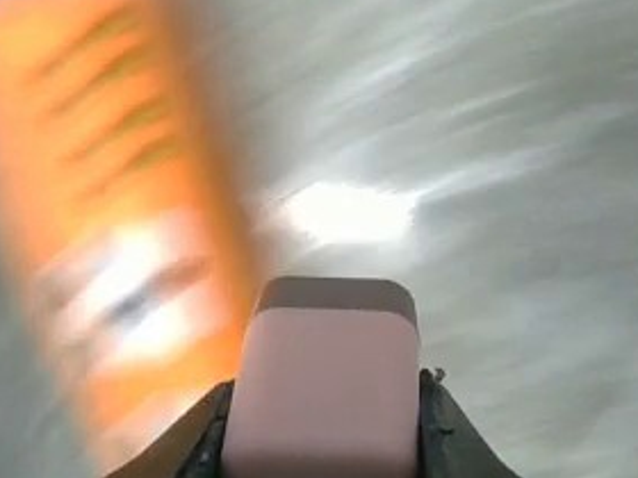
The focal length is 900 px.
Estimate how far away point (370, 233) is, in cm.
24.4
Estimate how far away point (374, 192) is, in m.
0.239
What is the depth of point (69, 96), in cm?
21.4
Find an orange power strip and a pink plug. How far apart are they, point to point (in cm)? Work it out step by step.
Orange power strip: pixel (80, 137), depth ≈ 21.8 cm
Pink plug: pixel (320, 456), depth ≈ 10.7 cm
Difference in the image plane ≈ 8.5 cm
Depth difference = 21.8 − 10.7 = 11.1 cm
Total distance = √(difference in the image plane² + depth difference²) = √(8.5² + 11.1²) = 14.0 cm
